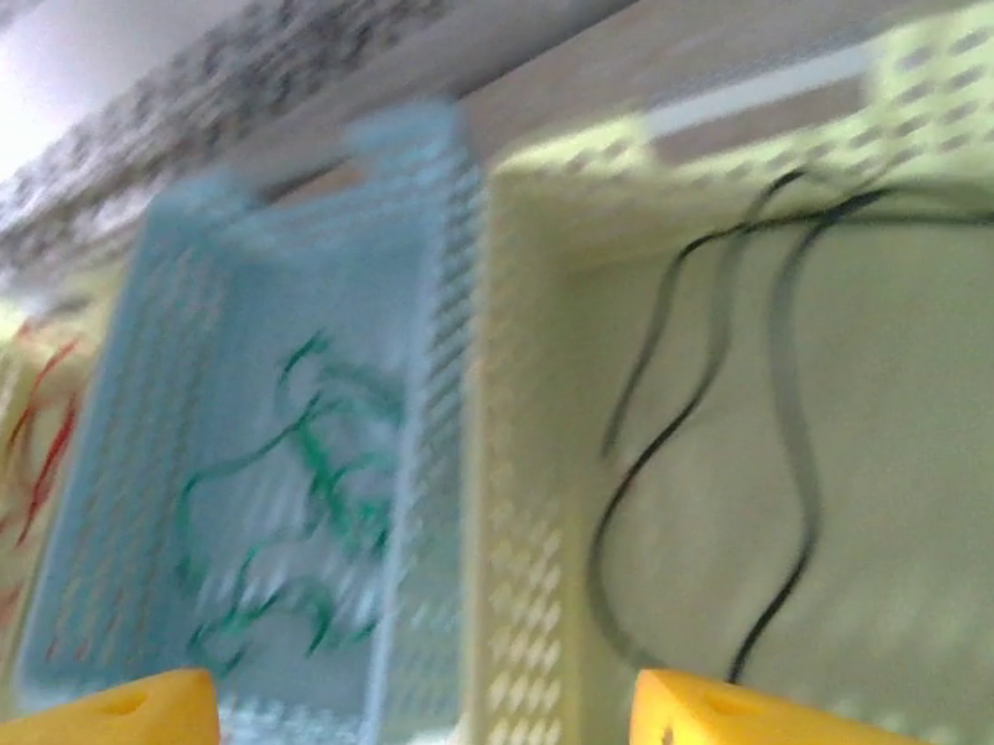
Operator: The pale green basket at (519, 539) right or left of gripper?
Robot: Right
Operator: Does pushing the gripper 8 centimeters ahead make its fingertips undershoot the pale green basket at (519, 539)? Write 1 for yes and 0 for no.
Robot: 1
Operator: In reach or out of reach: with a 41 centimeters straight-line reach from the fingertips, is the blue basket at (429, 539) within reach? Write 1 for yes and 0 for no.
Robot: 1
